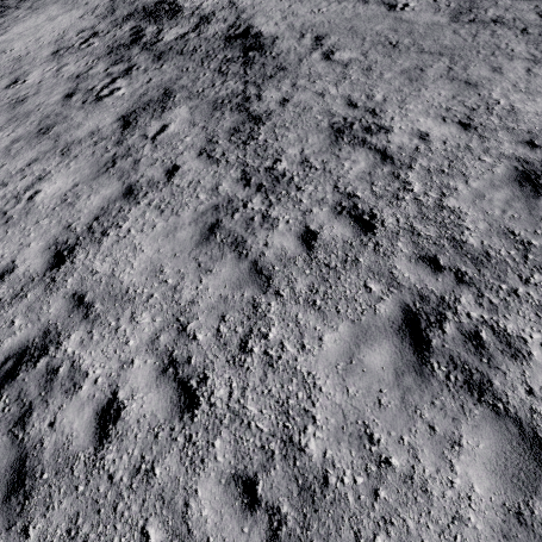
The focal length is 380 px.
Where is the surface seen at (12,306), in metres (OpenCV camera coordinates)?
(-4.54, 0.61, 6.45)

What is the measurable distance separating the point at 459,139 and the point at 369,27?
27.2 feet

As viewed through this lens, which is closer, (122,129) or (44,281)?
(44,281)

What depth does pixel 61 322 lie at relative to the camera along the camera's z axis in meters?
6.11

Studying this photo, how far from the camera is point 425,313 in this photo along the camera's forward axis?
5534mm

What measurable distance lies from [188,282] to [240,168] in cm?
346

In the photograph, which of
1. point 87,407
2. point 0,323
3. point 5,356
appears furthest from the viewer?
point 0,323

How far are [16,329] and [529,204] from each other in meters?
8.88

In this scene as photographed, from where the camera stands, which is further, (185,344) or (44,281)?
(44,281)

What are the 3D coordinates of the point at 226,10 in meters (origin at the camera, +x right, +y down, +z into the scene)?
(-2.25, -13.24, 17.99)

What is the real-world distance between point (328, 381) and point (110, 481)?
9.17ft

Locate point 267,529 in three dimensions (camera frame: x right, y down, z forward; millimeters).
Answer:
(-59, 2542, 4069)

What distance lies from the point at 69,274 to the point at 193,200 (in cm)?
283

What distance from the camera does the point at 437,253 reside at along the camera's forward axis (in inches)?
246

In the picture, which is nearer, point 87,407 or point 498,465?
point 498,465

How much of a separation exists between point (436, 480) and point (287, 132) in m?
7.80

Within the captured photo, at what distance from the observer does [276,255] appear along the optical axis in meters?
6.60

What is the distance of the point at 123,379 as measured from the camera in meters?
5.31

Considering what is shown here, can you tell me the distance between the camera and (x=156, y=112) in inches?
445

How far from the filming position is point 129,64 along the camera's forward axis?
14.8 m

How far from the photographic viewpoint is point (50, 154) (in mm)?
10313

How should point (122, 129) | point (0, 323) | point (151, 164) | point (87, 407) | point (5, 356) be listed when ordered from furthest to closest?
point (122, 129) → point (151, 164) → point (0, 323) → point (5, 356) → point (87, 407)

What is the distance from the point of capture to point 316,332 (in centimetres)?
551
